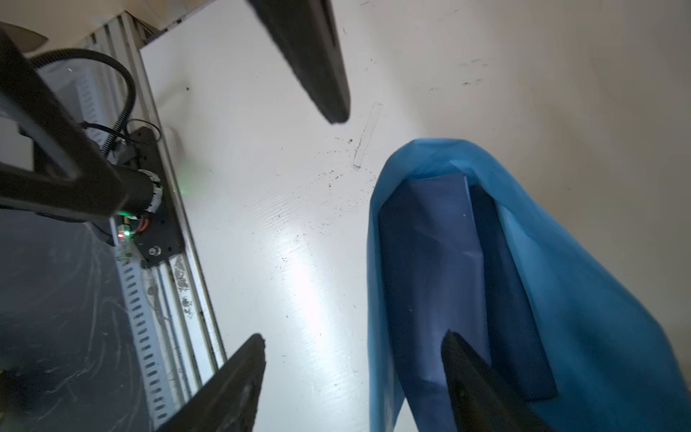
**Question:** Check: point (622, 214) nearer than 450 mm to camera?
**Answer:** Yes.

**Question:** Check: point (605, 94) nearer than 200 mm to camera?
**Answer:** No.

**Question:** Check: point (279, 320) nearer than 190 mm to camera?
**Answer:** No.

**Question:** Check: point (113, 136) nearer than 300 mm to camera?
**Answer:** No.

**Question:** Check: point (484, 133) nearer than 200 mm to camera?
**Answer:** No.

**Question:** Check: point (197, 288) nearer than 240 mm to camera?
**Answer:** No.

